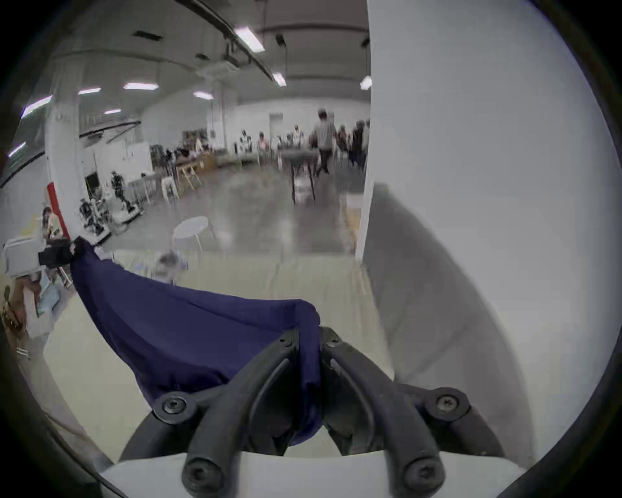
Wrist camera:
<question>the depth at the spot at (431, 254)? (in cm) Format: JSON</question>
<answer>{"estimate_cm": 34.1}</answer>
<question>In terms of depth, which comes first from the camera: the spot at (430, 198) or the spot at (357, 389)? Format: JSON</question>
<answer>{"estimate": "spot at (357, 389)"}</answer>
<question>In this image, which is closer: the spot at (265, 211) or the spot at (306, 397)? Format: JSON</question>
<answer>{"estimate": "spot at (306, 397)"}</answer>
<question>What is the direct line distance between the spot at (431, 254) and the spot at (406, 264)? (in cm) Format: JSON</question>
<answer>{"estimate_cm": 9.5}</answer>
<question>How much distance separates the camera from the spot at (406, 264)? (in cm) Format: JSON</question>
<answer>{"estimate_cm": 43.2}</answer>
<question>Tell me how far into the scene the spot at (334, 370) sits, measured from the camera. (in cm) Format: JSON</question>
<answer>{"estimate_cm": 7.0}</answer>
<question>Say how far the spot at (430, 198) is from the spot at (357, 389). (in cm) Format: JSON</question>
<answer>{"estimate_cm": 44.4}</answer>
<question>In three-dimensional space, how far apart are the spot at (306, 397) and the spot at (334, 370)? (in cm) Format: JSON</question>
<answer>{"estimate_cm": 2.9}</answer>
